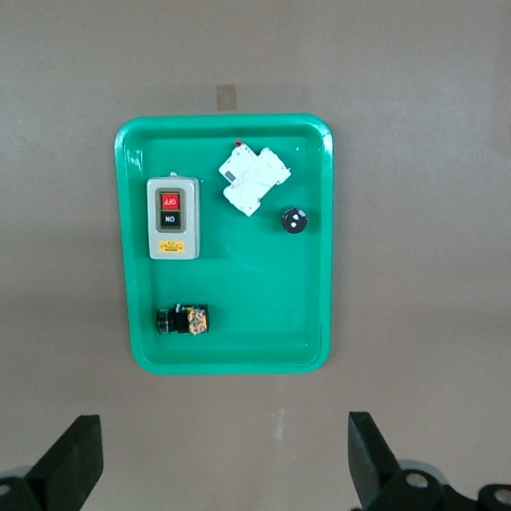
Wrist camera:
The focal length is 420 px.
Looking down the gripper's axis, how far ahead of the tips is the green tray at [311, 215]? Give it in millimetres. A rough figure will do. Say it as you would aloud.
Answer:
three hundred eighty-eight millimetres
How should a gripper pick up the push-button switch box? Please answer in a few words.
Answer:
Grasp its sides, avoiding the buttons.
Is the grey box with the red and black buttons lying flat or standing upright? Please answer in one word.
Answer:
Flat
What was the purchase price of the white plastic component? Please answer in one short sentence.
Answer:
The price cannot be determined from the photo.
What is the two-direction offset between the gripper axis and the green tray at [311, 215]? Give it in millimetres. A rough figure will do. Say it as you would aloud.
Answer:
eighty-four millimetres to the right and ninety-one millimetres up
